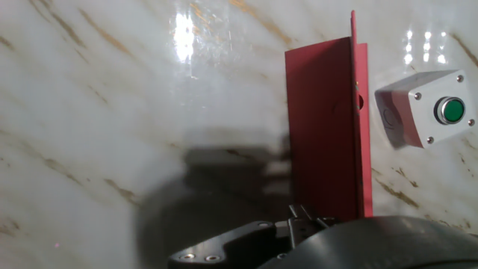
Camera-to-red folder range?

35.0 centimetres.

